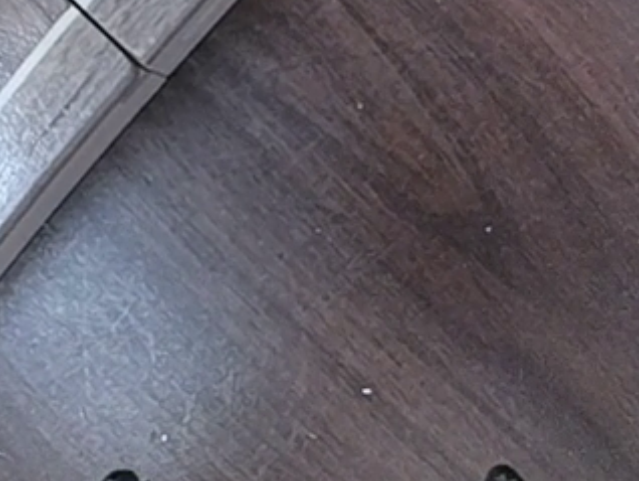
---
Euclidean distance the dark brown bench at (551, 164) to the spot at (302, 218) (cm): 6.9
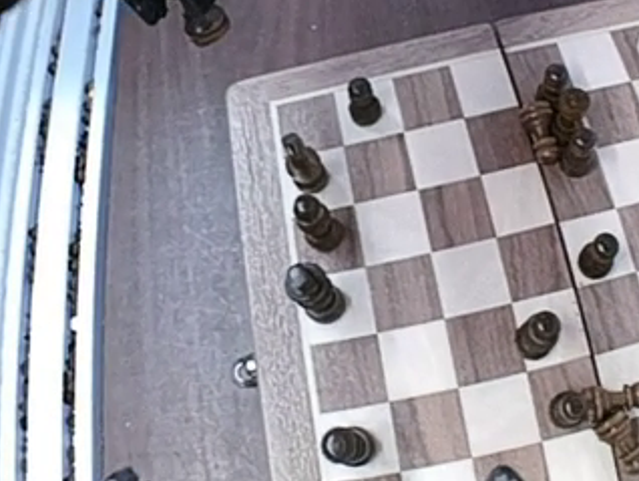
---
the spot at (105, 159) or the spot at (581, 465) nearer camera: spot at (581, 465)
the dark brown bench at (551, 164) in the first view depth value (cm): 17.7
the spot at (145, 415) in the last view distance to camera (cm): 32.8
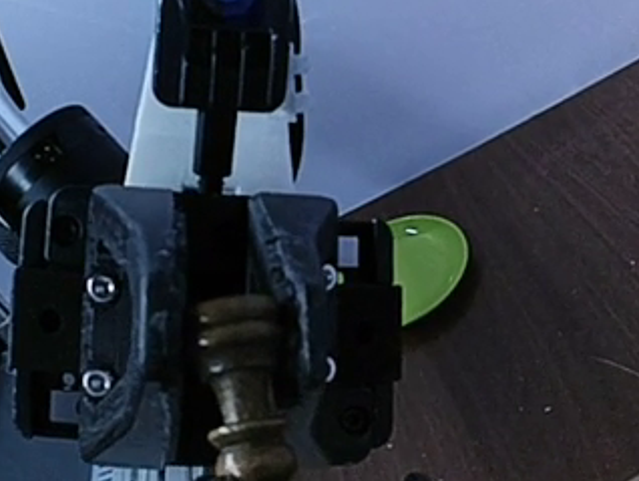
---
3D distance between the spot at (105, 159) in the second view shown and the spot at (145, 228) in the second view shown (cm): 5.3
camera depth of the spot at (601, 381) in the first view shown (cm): 18.6
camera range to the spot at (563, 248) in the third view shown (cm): 59.3
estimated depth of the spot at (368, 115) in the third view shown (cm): 78.6
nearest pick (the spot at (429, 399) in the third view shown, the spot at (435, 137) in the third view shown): spot at (429, 399) in the third view shown
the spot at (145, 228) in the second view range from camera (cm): 36.0
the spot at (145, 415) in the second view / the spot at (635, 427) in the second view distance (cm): 22.7
